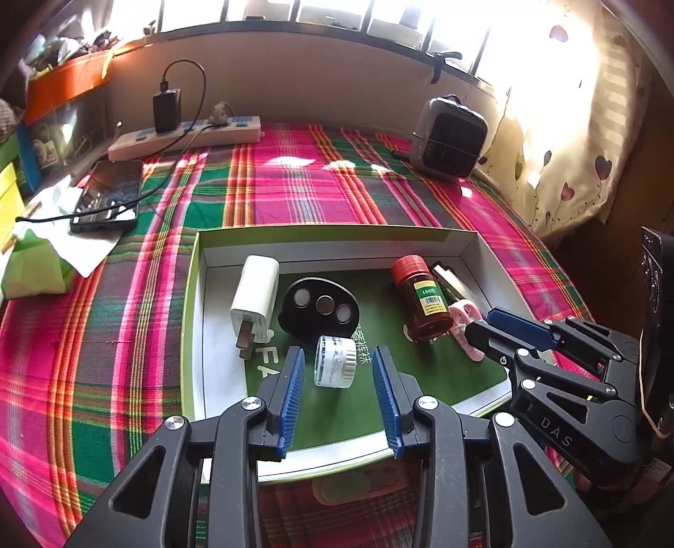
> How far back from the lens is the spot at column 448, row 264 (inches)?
9.2 in
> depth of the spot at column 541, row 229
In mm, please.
474 mm
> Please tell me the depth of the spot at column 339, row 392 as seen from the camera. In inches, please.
5.5 in
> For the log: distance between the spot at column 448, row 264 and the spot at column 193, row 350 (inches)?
8.8 in
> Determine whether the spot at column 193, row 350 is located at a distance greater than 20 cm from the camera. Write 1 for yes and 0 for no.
0
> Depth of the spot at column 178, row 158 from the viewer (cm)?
27.7 cm
